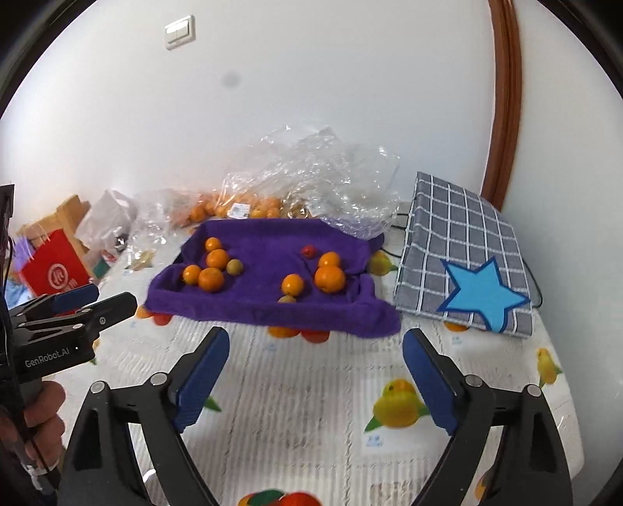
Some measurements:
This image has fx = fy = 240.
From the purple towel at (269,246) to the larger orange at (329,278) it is 16.8 centimeters.
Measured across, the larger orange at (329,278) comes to 4.4 centimeters.
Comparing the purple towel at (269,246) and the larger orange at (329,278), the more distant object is the purple towel.
